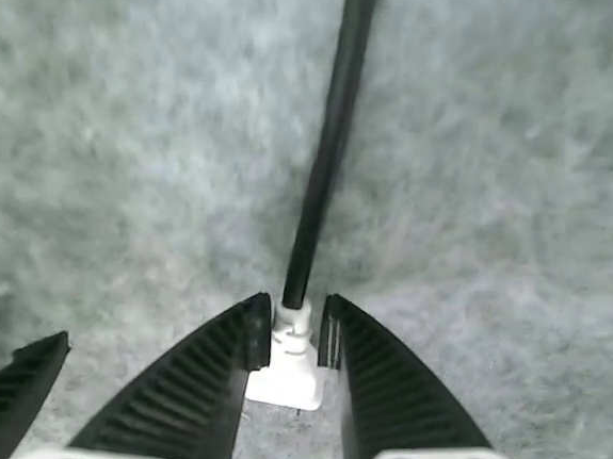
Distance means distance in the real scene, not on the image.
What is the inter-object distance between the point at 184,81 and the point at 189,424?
2.84 inches

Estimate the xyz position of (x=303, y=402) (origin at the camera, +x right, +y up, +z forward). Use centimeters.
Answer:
(-0.1, -5.1, 14.4)

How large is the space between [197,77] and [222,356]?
0.204 feet

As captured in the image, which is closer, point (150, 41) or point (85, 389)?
point (150, 41)

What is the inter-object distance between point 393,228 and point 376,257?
0.033 ft

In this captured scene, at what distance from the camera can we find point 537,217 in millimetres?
125

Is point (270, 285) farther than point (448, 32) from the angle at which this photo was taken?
Yes

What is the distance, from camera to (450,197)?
0.123 m

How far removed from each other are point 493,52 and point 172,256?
3.72 inches

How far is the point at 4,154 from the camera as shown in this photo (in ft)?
0.397

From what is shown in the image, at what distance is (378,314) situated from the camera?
0.144m

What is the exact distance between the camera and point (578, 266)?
13.3 centimetres

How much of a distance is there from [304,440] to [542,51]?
0.475ft

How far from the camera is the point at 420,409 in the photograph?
8.9 cm

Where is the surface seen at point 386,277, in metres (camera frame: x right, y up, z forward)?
(0.023, -0.014, 0.137)

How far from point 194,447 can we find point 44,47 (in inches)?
3.53

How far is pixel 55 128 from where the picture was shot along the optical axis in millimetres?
116

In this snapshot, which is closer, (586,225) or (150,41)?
(150,41)

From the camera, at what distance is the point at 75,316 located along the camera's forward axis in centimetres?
14.8

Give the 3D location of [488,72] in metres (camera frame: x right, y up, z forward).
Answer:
(0.040, 0.034, 0.107)

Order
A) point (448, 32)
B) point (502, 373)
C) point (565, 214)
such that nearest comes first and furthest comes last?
point (448, 32) < point (565, 214) < point (502, 373)

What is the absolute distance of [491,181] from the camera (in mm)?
120

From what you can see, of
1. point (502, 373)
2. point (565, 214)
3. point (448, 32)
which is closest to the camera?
point (448, 32)
